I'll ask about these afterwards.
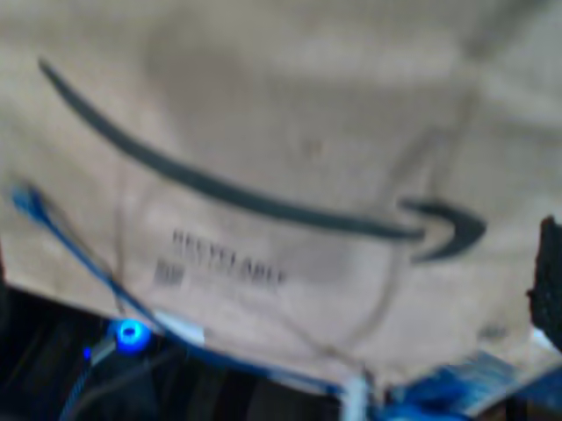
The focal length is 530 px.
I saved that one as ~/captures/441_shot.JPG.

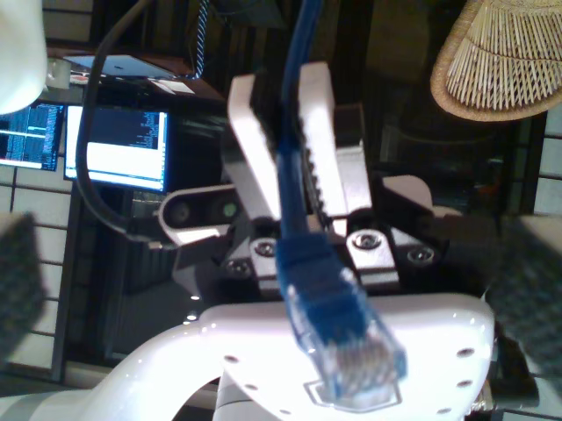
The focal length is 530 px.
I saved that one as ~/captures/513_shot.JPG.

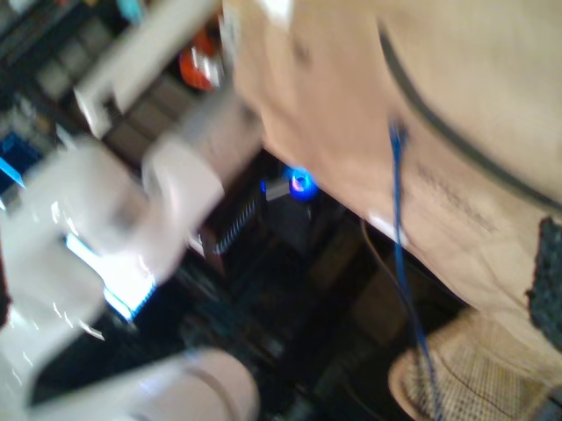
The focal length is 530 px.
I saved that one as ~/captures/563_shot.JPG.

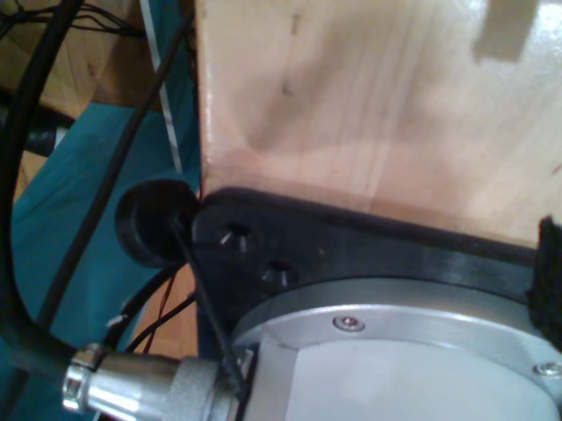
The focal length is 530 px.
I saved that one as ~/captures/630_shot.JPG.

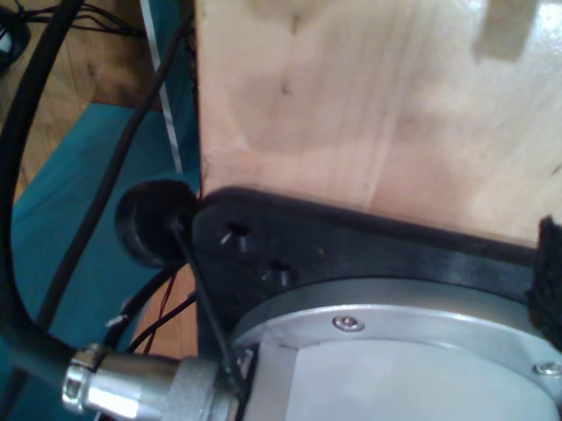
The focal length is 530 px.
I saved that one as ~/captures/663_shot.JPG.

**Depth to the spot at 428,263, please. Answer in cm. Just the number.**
13.7

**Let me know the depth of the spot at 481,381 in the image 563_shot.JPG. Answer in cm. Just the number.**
228.8

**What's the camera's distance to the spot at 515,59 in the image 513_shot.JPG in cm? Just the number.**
207.2

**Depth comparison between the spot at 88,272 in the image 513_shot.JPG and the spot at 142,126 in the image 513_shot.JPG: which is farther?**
spot at 88,272 in the image 513_shot.JPG

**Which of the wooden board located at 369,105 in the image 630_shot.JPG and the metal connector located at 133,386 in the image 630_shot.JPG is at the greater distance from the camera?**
metal connector

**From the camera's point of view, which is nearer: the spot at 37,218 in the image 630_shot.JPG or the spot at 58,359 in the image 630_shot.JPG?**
spot at 58,359 in the image 630_shot.JPG

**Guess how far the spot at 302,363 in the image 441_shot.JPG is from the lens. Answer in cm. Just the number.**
55.5

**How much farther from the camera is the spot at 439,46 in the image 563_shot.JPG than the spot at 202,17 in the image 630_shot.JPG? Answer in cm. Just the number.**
30.8

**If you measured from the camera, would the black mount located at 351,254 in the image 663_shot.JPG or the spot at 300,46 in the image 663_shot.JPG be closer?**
spot at 300,46 in the image 663_shot.JPG

